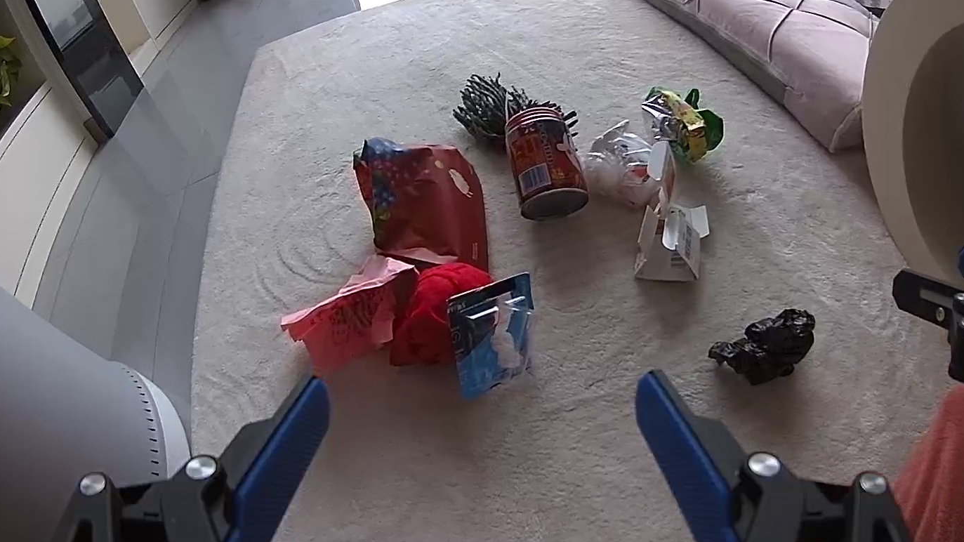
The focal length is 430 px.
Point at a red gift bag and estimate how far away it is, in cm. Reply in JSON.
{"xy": [427, 198], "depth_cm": 36.7}
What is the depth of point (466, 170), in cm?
42.0
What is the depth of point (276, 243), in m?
0.431
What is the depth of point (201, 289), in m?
0.411
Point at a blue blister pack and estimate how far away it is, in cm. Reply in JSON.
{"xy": [493, 335], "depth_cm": 29.7}
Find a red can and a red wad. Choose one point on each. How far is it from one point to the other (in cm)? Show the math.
Red can: pixel (546, 163), depth ≈ 35.7 cm
Red wad: pixel (434, 314), depth ≈ 28.2 cm
Offset across the image ≈ 14.7 cm
Depth offset = 35.7 - 28.2 = 7.5 cm
Total distance = √(offset across the image² + depth offset²) = √(14.7² + 7.5²) = 16.5 cm
